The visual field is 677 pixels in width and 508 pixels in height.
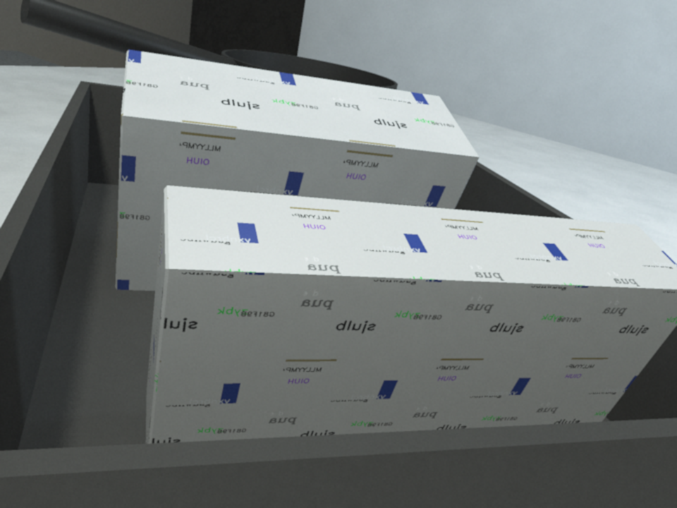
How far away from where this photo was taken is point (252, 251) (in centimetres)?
16.2

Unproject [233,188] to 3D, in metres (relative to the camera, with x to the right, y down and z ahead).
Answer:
(-0.049, -0.031, 0.285)

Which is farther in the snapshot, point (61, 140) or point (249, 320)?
point (61, 140)

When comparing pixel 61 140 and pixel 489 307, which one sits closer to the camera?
pixel 489 307

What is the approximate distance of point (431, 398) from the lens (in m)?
0.21

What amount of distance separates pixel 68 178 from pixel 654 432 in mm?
287

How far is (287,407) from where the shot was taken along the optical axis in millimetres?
193

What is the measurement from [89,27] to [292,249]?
0.36 metres

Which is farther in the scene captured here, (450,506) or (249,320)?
(249,320)

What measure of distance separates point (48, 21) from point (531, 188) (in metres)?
0.52

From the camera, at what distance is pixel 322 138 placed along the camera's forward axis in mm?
276

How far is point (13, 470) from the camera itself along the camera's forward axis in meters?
0.10

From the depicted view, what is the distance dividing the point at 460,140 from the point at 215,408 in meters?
0.19

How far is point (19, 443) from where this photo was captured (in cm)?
20.6

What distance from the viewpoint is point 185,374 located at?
17.3cm

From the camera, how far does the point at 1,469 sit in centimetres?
10.4

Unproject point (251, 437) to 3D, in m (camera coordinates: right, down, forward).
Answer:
(-0.028, 0.060, 0.199)

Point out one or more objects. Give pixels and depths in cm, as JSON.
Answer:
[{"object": "box", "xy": [392, 317], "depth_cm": 17.8}]
